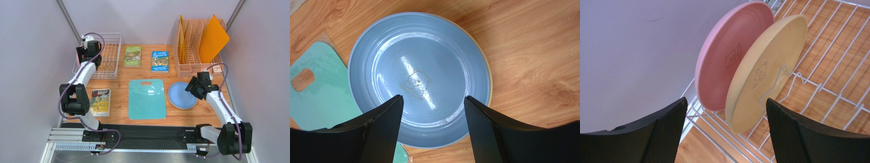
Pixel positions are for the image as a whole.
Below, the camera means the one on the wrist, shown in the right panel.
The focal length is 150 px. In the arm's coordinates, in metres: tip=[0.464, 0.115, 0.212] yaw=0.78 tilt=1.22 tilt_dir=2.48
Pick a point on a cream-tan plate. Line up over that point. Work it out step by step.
Cream-tan plate: at (765, 73)
Where the gripper would land: (731, 104)
Error right in the picture ≈ 0.034 m
Error up in the picture ≈ 0.065 m
Picture right, in the arm's axes = (cos(yaw), sin(yaw)) = (cos(0.78), sin(0.78)) = (0.711, 0.703)
Picture up, in the arm's axes = (-sin(yaw), cos(yaw)) = (-0.703, 0.711)
Move = error right × picture right + error up × picture up = 0.034 × (0.711, 0.703) + 0.065 × (-0.703, 0.711) = (-0.022, 0.070) m
Target = tip + move = (0.464, 0.115) + (-0.022, 0.070) = (0.442, 0.185) m
Distance to move = √((-0.022)² + 0.070²) = 0.073 m
Lined up to begin with (within 0.02 m)? 0.073 ≥ 0.02, so no
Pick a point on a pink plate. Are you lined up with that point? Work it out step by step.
Pink plate: at (730, 57)
Where the gripper would land: (731, 104)
Error right in the picture ≈ -0.024 m
Error up in the picture ≈ 0.094 m
Picture right, in the arm's axes = (cos(yaw), sin(yaw)) = (cos(0.78), sin(0.78)) = (0.711, 0.703)
Picture up, in the arm's axes = (-sin(yaw), cos(yaw)) = (-0.703, 0.711)
Move = error right × picture right + error up × picture up = -0.024 × (0.711, 0.703) + 0.094 × (-0.703, 0.711) = (-0.083, 0.050) m
Target = tip + move = (0.464, 0.115) + (-0.083, 0.050) = (0.381, 0.165) m
Distance to move = √((-0.083)² + 0.050²) = 0.097 m
Lined up (within 0.02 m)? 0.097 ≥ 0.02, so no
